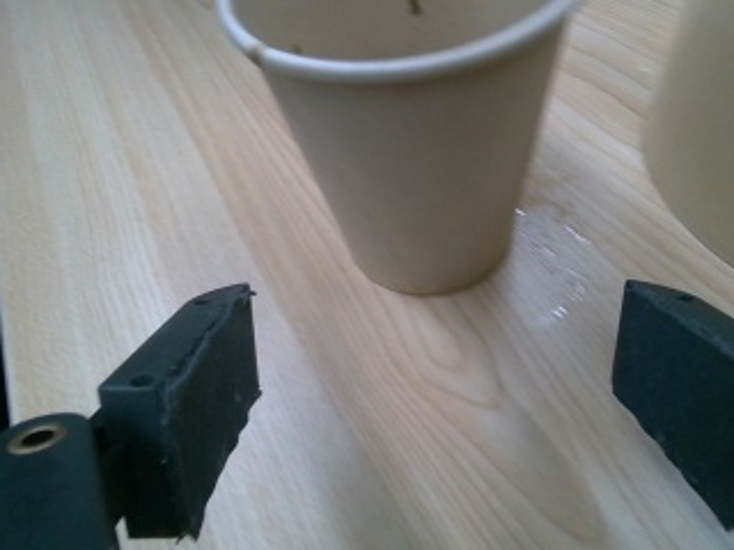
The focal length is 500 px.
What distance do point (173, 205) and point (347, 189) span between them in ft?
0.32

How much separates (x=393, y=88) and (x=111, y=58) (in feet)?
0.77

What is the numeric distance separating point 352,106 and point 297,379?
0.08 metres

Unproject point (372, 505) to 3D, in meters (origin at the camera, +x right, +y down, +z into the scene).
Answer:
(0.001, 0.055, 0.118)

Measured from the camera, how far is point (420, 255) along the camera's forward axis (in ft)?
0.43

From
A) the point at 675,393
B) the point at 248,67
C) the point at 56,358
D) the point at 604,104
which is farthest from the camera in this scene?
the point at 248,67

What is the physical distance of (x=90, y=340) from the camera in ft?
0.52

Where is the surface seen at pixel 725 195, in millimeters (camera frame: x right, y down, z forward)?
(97, -21, 129)

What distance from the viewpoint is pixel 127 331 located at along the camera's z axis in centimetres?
15.8

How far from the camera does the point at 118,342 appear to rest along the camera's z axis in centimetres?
15.6

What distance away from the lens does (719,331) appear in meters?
0.07

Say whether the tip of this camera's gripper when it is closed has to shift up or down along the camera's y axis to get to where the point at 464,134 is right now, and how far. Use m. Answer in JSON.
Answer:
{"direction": "up", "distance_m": 0.034}

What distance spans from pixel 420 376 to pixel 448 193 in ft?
0.17

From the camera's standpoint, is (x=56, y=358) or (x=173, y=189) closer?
(x=56, y=358)

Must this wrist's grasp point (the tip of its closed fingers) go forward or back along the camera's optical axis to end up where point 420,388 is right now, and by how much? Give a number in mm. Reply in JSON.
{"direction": "forward", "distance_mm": 20}

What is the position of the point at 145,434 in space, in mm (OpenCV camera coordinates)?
(-28, 20, 64)

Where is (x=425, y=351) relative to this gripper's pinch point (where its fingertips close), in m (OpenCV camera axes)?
(0.002, 0.015, 0.026)

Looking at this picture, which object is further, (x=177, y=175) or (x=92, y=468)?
(x=177, y=175)

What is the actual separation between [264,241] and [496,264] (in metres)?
0.08

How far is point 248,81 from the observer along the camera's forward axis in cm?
22.8

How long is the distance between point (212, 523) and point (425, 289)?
81 mm

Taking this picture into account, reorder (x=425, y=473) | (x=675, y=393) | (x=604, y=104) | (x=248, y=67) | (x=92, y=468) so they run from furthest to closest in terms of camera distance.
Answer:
(x=248, y=67) → (x=604, y=104) → (x=425, y=473) → (x=675, y=393) → (x=92, y=468)

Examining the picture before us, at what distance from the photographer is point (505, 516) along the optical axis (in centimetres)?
11.2

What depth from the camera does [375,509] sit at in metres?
0.12

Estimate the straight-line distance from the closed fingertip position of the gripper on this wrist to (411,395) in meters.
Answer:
0.03

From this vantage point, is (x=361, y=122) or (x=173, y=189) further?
(x=173, y=189)

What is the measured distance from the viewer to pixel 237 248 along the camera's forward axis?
170 millimetres
